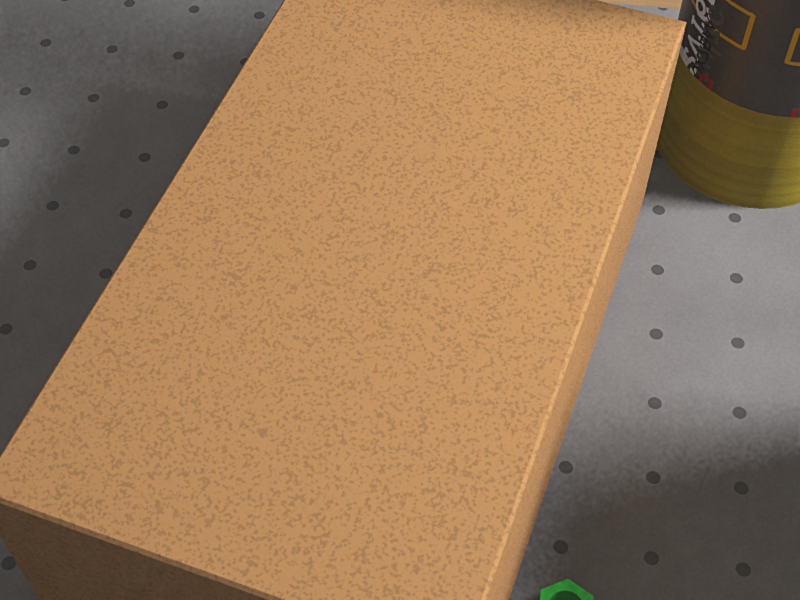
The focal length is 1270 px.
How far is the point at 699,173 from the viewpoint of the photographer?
1.262ft

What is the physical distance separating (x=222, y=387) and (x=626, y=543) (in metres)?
0.120

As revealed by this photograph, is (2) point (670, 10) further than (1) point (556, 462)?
Yes

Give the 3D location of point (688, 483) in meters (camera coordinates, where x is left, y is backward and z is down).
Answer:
(-0.076, -0.332, 0.048)

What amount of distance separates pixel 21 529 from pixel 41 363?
104 mm

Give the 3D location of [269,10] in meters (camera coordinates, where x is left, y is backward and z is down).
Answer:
(0.045, -0.438, -0.100)

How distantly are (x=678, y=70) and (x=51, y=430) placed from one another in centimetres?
21.2

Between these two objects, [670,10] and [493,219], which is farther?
[670,10]

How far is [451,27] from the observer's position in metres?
0.326

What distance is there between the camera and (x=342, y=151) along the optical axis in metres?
0.301

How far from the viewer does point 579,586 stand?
1.013 ft

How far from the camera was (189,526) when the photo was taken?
24.5 cm

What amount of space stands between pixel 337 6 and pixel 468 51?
0.037 m

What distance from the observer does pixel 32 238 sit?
38.0cm

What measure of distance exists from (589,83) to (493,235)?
0.179 ft

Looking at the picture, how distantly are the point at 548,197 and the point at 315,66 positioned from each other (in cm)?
7.0

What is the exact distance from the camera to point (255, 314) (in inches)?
10.77

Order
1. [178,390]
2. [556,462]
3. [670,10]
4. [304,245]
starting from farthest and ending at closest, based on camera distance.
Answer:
[670,10], [556,462], [304,245], [178,390]

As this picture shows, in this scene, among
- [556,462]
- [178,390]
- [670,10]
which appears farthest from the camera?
[670,10]

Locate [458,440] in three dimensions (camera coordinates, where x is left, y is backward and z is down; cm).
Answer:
(-1.2, -25.6, 2.8)

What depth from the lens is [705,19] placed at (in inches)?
13.67

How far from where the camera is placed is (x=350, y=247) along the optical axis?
0.284 metres

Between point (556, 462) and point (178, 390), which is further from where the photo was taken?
point (556, 462)
